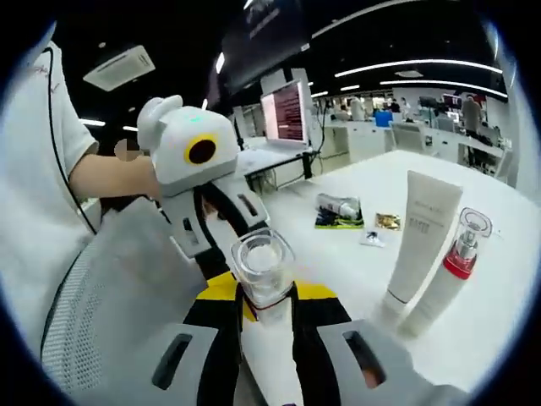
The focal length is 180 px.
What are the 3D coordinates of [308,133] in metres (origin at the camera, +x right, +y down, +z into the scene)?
(0.137, -0.232, 0.546)

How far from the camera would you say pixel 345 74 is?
12.498 ft

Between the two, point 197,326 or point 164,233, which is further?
point 164,233

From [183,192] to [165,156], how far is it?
44 mm

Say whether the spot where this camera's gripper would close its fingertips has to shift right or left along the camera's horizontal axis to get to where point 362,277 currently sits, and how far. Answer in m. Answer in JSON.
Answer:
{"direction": "right", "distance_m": 0.144}

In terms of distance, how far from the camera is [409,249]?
140 mm

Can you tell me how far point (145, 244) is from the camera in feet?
0.766

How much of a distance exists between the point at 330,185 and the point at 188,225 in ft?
1.782

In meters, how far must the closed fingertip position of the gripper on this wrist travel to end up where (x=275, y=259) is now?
0.053

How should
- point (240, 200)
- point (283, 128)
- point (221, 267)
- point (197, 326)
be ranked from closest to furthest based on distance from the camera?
point (197, 326) → point (221, 267) → point (240, 200) → point (283, 128)

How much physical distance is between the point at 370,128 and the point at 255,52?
96.45 inches

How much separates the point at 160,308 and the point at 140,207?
0.183m

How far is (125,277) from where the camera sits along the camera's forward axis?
163mm

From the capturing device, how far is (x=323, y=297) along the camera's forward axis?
8.2cm

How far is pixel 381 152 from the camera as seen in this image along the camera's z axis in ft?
6.993

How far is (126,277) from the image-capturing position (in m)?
0.164

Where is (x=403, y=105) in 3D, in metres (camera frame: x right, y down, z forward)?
(3.917, -2.833, 3.437)

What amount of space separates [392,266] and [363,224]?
0.137 m

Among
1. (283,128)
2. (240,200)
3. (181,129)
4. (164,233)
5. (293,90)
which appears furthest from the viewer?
(283,128)

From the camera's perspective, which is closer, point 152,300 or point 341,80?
point 152,300

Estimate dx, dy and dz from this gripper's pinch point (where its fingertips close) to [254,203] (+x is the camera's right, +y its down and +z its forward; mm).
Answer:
(-24, -56, 41)

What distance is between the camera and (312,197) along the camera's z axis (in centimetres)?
54.8

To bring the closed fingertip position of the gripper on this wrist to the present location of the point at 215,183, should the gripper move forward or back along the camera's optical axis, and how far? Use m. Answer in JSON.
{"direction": "forward", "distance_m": 0.039}

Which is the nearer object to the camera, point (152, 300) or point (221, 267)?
point (221, 267)

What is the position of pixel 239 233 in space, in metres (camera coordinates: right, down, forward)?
(-0.026, 0.028, 0.163)

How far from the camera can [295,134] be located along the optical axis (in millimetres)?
597

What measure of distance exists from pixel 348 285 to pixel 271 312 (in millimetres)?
194
